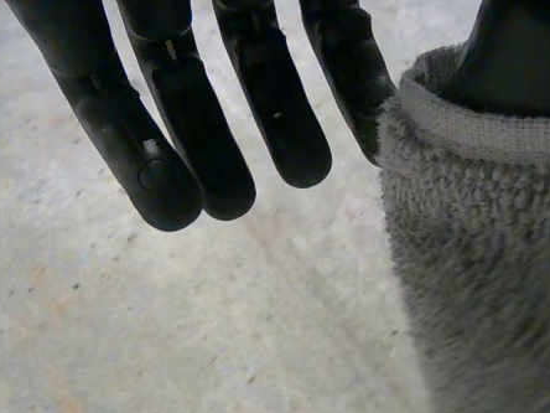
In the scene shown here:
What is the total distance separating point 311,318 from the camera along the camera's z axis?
2.316ft

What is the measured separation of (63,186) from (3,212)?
0.308 ft

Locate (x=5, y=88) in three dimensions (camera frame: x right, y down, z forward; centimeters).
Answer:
(-47.5, -20.7, 89.3)

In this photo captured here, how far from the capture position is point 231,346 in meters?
0.680

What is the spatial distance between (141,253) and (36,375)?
0.692 feet

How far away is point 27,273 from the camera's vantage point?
72.0 cm

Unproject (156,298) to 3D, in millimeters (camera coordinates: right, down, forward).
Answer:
(-170, 133, 709)

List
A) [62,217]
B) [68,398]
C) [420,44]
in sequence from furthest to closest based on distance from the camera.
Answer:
[420,44] > [62,217] > [68,398]

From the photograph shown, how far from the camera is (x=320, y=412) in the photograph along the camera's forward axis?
0.640 metres

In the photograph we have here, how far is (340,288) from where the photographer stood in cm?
73.1

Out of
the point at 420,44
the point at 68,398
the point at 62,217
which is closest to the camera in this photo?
the point at 68,398

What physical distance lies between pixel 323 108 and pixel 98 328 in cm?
52.9

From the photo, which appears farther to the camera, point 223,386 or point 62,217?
point 62,217

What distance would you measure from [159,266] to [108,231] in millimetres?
99

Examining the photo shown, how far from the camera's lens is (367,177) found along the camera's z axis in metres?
0.835

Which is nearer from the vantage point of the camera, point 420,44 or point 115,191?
point 115,191

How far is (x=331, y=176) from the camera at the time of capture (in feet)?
2.718

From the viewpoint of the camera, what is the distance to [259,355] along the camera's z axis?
675 mm

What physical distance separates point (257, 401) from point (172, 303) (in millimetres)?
183

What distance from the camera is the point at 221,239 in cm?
76.2

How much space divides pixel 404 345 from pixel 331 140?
0.372 metres

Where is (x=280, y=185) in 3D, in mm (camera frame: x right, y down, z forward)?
(10, -35, 821)

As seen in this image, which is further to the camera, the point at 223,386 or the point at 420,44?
the point at 420,44
